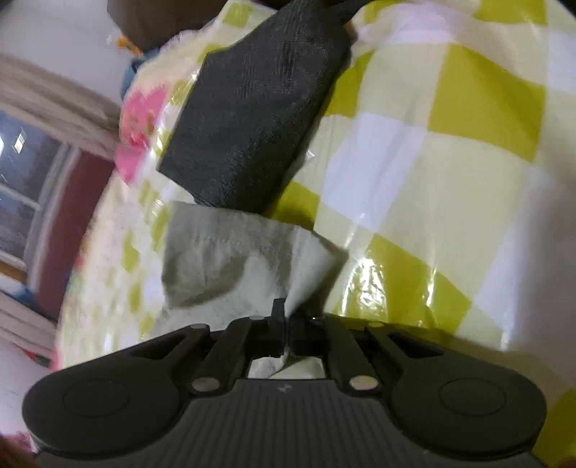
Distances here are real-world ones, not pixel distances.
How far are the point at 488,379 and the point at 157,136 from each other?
612 mm

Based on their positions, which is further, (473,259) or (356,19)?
(356,19)

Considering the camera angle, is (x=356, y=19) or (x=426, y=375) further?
(x=356, y=19)

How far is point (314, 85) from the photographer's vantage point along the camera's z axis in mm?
174

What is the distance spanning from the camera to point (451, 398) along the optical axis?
0.146 feet

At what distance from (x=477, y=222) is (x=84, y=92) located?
2456mm

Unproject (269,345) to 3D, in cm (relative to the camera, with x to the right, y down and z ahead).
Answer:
(-0.5, 3.7, 9.1)

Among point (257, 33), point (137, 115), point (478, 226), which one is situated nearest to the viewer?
point (478, 226)

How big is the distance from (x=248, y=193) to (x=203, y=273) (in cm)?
6.4

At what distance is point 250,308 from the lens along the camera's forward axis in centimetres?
15.0

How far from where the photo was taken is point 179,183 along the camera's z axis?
27.4 cm

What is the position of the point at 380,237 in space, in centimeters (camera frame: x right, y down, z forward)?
(4.4, -0.2, 11.7)

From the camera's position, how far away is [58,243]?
1644 mm

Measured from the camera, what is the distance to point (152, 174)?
1.587ft

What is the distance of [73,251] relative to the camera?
67.14 inches

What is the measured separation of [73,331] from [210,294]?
2.985 ft

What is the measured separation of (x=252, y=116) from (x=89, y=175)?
2.12 meters

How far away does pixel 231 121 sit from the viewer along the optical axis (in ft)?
0.79

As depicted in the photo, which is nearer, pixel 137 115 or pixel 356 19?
pixel 356 19

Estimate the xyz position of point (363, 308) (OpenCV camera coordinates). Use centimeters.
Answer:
(3.6, 3.1, 11.7)

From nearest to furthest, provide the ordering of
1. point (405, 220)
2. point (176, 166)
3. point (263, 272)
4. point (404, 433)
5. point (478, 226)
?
1. point (404, 433)
2. point (478, 226)
3. point (405, 220)
4. point (263, 272)
5. point (176, 166)

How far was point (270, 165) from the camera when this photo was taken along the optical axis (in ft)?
0.60

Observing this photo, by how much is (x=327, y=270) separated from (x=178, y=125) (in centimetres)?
28.1
